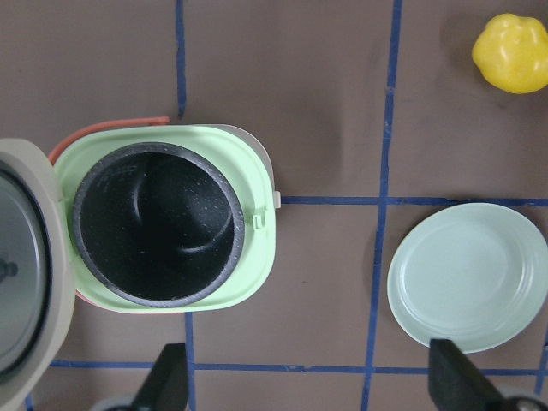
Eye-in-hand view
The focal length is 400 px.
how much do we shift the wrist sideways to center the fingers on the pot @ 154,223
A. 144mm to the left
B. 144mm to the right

A

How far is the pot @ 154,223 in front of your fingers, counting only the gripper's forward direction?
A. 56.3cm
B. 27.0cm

B

